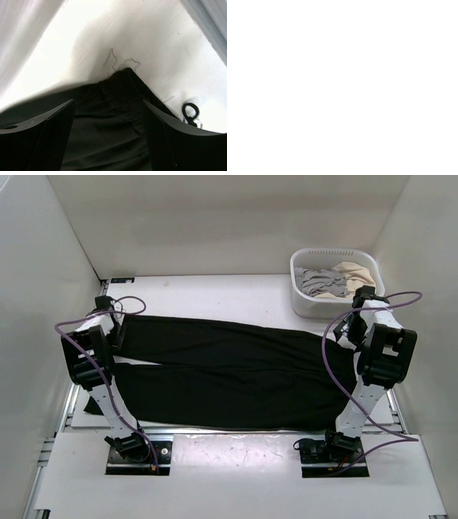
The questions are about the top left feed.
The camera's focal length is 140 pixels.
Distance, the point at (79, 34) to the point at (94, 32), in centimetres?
Approximately 1.6 centimeters.

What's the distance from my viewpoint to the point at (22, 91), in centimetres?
Approximately 17.2 centimeters.

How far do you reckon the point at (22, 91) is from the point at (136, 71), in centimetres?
Approximately 14.5 centimeters.

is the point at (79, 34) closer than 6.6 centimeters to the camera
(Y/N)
N.

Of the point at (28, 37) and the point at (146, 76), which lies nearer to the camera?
The point at (28, 37).

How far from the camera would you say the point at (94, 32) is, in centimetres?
Approximately 13.8 centimeters.

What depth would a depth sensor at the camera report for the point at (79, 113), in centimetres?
Approximately 18.6 centimeters.

